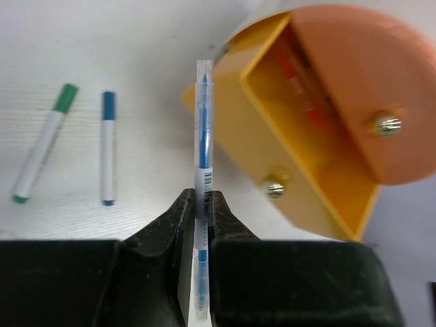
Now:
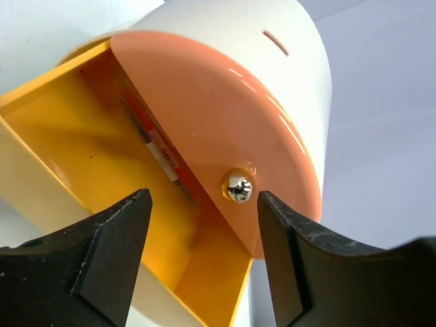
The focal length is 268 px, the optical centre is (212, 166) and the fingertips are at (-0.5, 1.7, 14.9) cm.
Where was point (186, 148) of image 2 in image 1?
[342, 95]
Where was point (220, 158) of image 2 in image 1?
[371, 102]
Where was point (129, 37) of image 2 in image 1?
[312, 10]
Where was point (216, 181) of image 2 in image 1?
[361, 120]
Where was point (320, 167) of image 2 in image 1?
out of view
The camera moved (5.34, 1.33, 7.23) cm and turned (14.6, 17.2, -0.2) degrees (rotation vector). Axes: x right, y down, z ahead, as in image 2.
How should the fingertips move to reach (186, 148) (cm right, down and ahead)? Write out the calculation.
Same point in image 1: (342, 95)
Lens distortion: small
With the camera's turn undone = (342, 95) rotated by (-14.6, -17.2, 0.2) degrees = (250, 169)
Parallax in x = 250 − 186 = 64 px
Pixels from centre = 250 − 212 = 38 px
Depth = (focal length × move right − pixels from centre × move ahead) ÷ parallax = (268 × 5.34 − 38 × 7.23) ÷ 64 = (1431.12 − 274.74) ÷ 64 = 1156.38 ÷ 64 = 18.1 cm
Right of the camera = (x − centre x) × depth ÷ focal length = (186 − 212) × 18.1 ÷ 268 = -1.8 cm
Down from the camera = (y − centre y) × depth ÷ focal length = (148 − 166) × 18.1 ÷ 268 = -1.2 cm
Offset = (right, down, depth) − fingertips = (-1.8, -1.2, 18.1) − (-0.5, 1.7, 14.9) = (-1.3, -2.9, 3.2) cm
Between the fingers? no
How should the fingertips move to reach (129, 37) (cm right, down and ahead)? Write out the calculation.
Same point in image 1: (312, 10)
Lens distortion: small
With the camera's turn undone = (312, 10) rotated by (-14.6, -17.2, 0.2) degrees = (222, 98)
Parallax in x = 222 − 129 = 93 px
Pixels from centre = 222 − 212 = 10 px
Depth = (focal length × move right − pixels from centre × move ahead) ÷ parallax = (268 × 5.34 − 10 × 7.23) ÷ 93 = (1431.12 − 72.3) ÷ 93 = 1358.82 ÷ 93 = 14.6 cm
Right of the camera = (x − centre x) × depth ÷ focal length = (129 − 212) × 14.6 ÷ 268 = -4.5 cm
Down from the camera = (y − centre y) × depth ÷ focal length = (37 − 166) × 14.6 ÷ 268 = -7.0 cm
Offset = (right, down, depth) − fingertips = (-4.5, -7.0, 14.6) − (-0.5, 1.7, 14.9) = (-4.0, -8.7, -0.3) cm
Between the fingers? no
